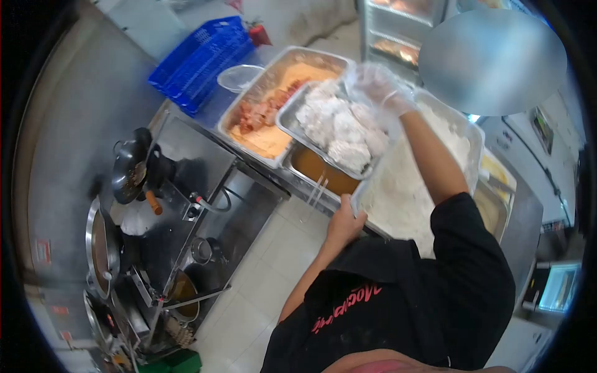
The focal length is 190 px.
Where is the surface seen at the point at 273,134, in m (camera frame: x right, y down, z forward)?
(-0.093, -0.215, 0.695)

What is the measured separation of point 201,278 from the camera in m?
1.356

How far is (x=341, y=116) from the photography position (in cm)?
47.8

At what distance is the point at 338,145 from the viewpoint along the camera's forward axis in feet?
1.583

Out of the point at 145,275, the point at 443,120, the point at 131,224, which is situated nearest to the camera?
the point at 443,120

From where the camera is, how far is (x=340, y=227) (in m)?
0.445

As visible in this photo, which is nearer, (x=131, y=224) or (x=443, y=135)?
(x=443, y=135)

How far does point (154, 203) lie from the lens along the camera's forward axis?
55.8 centimetres

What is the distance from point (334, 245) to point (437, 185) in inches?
10.58

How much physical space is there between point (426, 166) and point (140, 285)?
129.5 cm

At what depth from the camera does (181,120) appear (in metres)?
0.982

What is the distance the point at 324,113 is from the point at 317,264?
37.6cm

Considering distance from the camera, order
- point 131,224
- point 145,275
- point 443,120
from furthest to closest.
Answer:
point 131,224 → point 145,275 → point 443,120

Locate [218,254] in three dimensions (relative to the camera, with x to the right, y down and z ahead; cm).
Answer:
(-67.2, 52.7, 145.5)

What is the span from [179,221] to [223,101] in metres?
0.650

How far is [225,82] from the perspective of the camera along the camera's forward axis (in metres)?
0.771

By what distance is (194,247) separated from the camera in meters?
1.434

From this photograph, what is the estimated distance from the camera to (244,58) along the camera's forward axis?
91.6 centimetres

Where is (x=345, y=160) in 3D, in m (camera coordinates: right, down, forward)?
(0.121, -0.081, 0.484)

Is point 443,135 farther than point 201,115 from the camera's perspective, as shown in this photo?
No

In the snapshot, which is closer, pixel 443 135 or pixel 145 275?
pixel 443 135

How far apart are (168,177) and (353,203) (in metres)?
0.846

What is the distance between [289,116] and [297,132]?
56 mm
